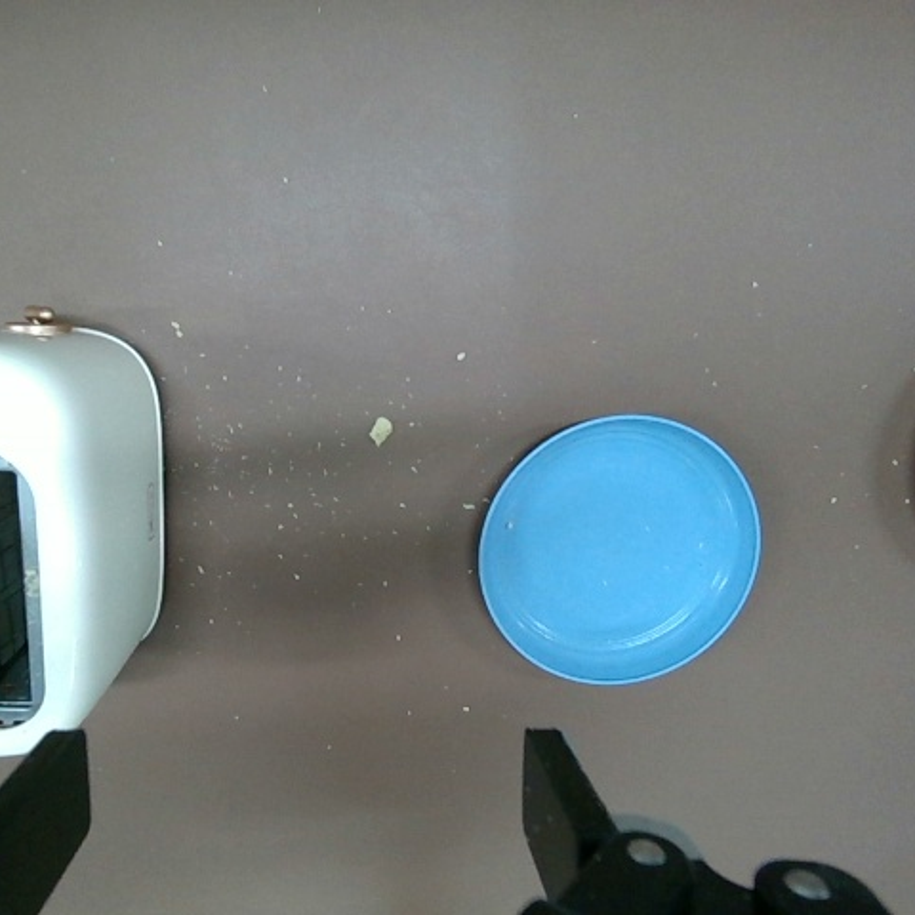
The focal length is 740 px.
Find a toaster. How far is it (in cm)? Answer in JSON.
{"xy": [29, 420], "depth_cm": 35.7}
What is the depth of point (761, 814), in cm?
58.7
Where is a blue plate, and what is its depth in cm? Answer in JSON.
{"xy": [622, 532], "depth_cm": 53.2}
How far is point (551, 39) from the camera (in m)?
0.467
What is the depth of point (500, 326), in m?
0.506
